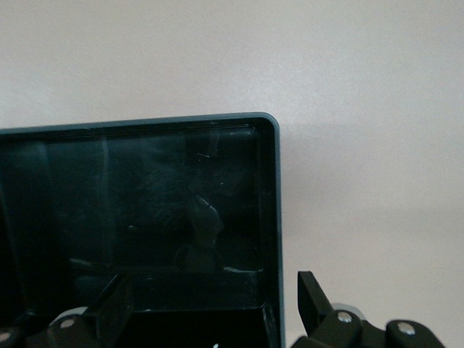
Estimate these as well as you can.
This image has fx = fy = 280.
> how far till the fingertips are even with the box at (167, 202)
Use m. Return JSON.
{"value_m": 0.161}
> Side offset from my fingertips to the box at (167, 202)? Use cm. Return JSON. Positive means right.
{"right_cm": -6.4}
